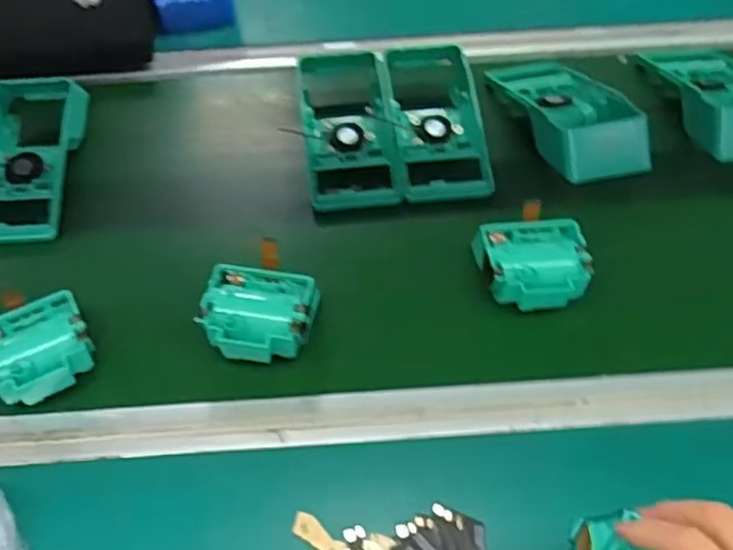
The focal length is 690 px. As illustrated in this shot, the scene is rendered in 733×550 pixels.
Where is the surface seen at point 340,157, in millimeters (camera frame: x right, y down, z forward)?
(-24, -106, 624)

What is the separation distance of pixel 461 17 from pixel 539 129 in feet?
2.403

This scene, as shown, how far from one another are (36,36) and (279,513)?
0.621 m

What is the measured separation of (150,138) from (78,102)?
0.251 feet

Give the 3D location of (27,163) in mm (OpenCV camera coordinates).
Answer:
(-308, -102, 608)

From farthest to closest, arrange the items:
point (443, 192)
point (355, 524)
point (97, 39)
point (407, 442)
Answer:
point (97, 39)
point (443, 192)
point (407, 442)
point (355, 524)

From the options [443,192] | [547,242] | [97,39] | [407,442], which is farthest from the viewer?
[97,39]

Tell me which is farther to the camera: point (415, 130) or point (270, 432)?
point (415, 130)

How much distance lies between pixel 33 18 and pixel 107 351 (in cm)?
48.8

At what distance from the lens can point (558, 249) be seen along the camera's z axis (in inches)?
20.66

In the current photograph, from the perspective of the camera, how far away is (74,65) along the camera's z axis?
74.1 centimetres

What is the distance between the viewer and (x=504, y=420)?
476mm

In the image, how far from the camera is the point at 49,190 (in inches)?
23.21

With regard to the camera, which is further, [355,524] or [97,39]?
[97,39]

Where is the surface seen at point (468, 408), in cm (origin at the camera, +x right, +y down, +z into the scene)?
(7.0, 9.2, 48.3)

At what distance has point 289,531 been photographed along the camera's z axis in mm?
423

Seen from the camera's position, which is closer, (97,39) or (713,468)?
(713,468)

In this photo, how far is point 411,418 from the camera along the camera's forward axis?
47.6cm

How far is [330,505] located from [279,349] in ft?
0.367

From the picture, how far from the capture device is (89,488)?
436 mm

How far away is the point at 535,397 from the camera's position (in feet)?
1.598

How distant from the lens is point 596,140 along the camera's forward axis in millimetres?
596

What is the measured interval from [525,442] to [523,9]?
0.947 m
